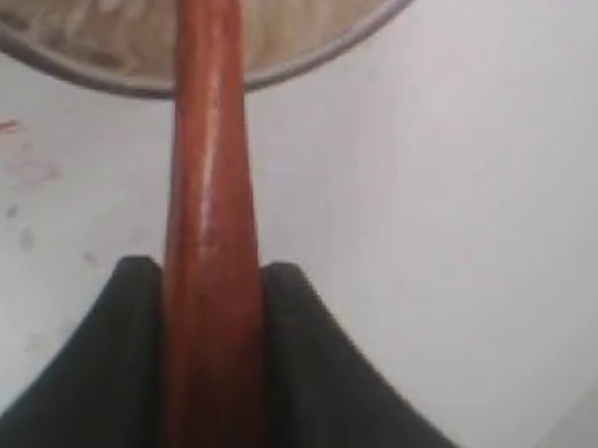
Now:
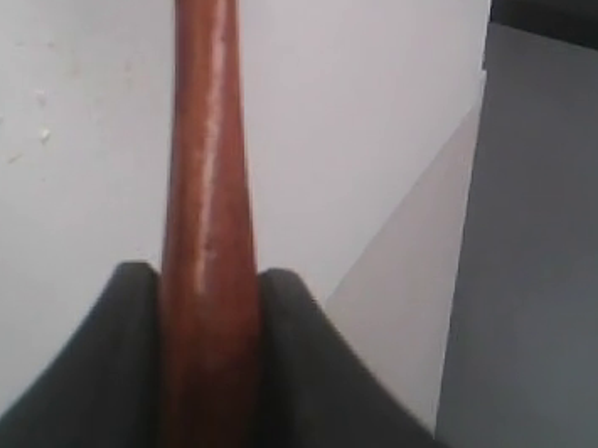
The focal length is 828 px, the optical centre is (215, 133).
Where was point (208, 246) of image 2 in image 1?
moved
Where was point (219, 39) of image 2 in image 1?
moved
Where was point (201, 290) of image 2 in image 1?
moved
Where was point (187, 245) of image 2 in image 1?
moved
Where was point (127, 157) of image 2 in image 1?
hidden
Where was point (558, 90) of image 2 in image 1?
out of view
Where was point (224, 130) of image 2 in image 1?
moved
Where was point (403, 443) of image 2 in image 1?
on the gripper
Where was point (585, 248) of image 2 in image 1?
out of view
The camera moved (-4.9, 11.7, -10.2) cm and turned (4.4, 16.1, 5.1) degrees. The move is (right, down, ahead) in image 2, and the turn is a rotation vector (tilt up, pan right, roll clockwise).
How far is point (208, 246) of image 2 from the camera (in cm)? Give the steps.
Same point in image 1: it moved, so can't triangulate
Depth ≈ 10.2 cm
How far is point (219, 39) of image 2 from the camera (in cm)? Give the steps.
Same point in image 1: it moved, so can't triangulate
Depth ≈ 10.9 cm
